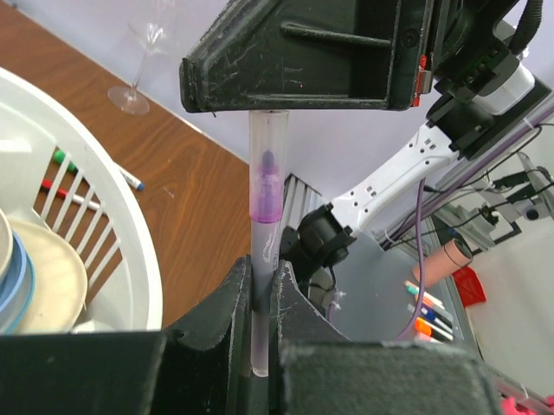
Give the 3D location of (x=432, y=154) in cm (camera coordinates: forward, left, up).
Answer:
(47.0, -21.0, 7.8)

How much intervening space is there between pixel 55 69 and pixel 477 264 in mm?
3111

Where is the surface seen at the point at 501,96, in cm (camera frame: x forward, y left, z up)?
(37.9, -24.9, 13.0)

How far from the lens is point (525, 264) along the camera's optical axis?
243.1 cm

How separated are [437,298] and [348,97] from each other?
2.858ft

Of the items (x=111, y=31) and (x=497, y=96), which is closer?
(x=497, y=96)

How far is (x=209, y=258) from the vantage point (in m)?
0.54

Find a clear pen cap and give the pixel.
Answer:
(265, 147)

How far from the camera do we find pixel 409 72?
0.13 metres

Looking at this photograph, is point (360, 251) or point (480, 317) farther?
point (480, 317)

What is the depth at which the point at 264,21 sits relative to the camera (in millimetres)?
95

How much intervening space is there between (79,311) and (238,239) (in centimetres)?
31.1

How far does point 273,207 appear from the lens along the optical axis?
0.374 ft

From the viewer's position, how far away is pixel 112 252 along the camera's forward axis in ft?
1.04

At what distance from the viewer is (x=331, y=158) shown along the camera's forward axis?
0.81 m

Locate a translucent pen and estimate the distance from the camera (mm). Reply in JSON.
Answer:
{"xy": [262, 251], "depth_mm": 121}

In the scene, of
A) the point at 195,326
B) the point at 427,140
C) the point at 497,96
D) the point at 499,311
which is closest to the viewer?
the point at 195,326

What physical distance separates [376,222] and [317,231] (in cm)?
40.0

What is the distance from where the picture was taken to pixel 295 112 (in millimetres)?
762
